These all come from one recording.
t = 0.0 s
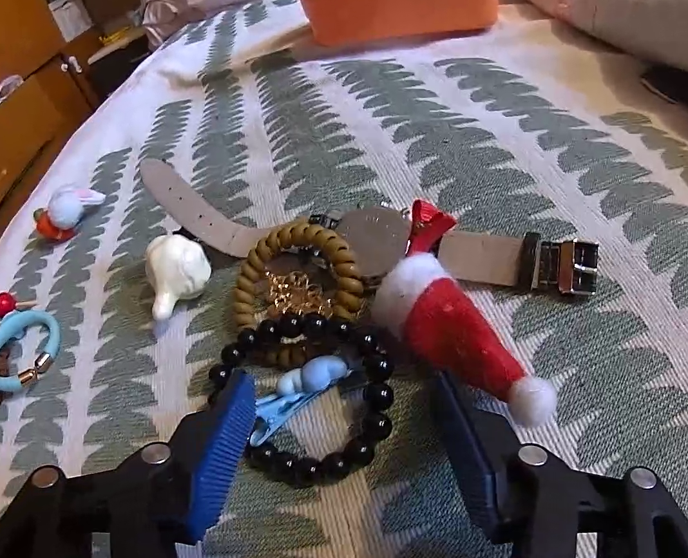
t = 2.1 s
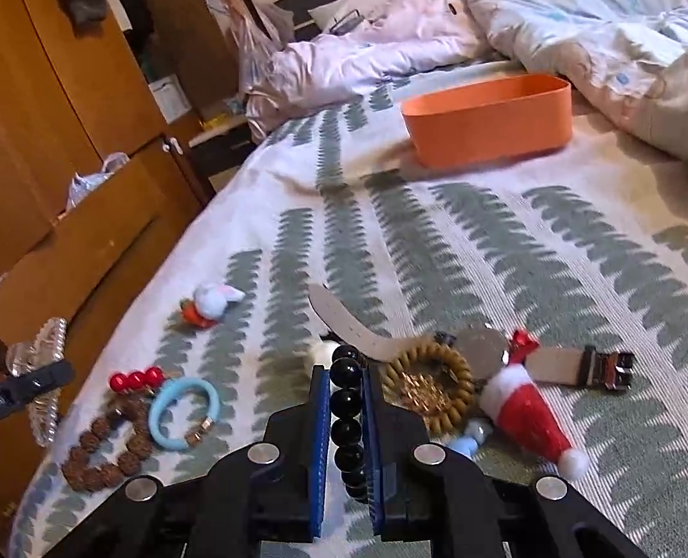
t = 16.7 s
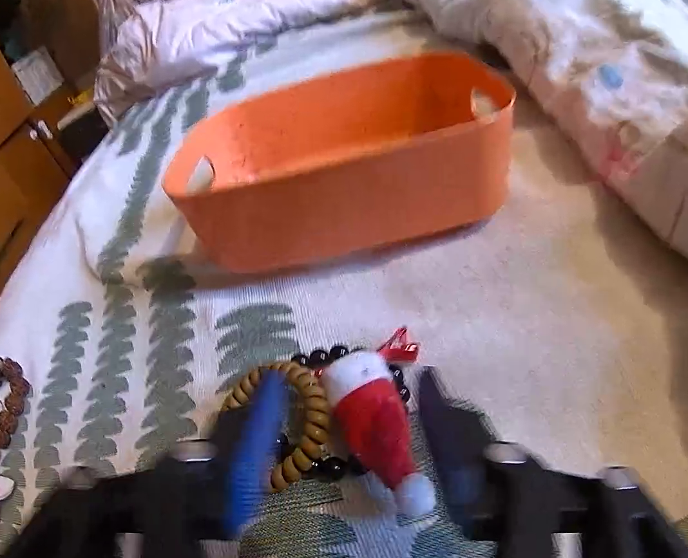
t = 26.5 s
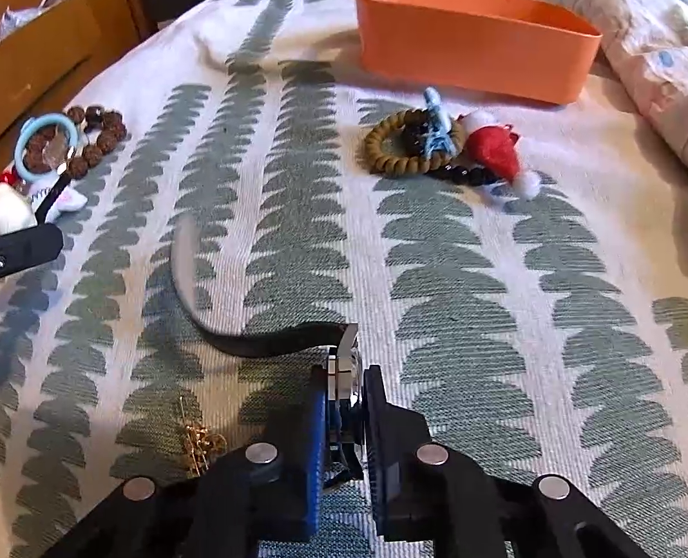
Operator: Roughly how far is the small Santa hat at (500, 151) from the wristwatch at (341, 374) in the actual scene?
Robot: Approximately 0.147 m.
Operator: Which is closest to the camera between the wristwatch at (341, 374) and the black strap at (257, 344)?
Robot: the wristwatch
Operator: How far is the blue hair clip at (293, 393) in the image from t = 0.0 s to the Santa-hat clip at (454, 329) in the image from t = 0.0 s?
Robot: About 0.056 m apart.
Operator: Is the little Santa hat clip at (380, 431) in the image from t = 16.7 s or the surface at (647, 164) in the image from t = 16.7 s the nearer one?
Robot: Should be the little Santa hat clip at (380, 431) in the image from t = 16.7 s.
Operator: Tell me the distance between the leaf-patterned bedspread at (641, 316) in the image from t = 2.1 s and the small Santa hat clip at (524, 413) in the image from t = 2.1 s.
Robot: I get 0.100 m.
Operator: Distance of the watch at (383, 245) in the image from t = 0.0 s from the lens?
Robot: I'd say 0.157 m.
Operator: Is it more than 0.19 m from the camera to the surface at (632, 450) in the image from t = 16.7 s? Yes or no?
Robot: No.
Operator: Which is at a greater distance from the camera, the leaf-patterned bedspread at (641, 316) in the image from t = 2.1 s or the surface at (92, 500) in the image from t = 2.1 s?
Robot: The surface at (92, 500) in the image from t = 2.1 s, it's more distant.
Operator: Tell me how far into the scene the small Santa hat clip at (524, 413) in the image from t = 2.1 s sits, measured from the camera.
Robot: Somewhere near 0.163 m.
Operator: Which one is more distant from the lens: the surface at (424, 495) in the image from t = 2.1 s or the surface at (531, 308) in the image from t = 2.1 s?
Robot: The surface at (531, 308) in the image from t = 2.1 s is the farther one.
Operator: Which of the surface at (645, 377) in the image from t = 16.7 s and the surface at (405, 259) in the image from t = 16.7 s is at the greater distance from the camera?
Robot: The surface at (405, 259) in the image from t = 16.7 s is further away.
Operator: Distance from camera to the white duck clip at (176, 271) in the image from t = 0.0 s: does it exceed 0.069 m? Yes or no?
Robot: Yes.
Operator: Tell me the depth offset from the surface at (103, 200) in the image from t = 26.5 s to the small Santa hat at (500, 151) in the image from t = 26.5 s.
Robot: Estimated -0.065 m.
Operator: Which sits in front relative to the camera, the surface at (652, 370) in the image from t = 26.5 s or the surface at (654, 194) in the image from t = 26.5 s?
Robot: The surface at (652, 370) in the image from t = 26.5 s.
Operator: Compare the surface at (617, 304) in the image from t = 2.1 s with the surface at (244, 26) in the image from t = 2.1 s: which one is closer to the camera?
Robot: Should be the surface at (617, 304) in the image from t = 2.1 s.
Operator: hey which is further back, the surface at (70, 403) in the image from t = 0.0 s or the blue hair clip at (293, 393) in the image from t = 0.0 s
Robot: The surface at (70, 403) in the image from t = 0.0 s is the more distant one.
